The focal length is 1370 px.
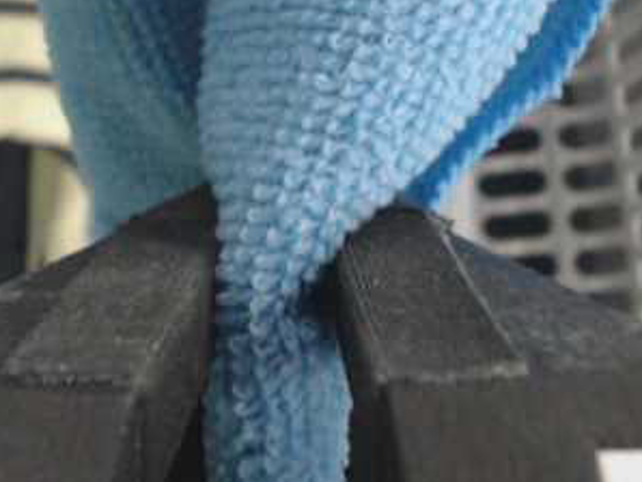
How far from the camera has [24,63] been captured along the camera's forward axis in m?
0.327

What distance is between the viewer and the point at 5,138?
0.325 m

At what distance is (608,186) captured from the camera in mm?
430

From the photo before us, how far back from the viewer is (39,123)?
32.5 cm
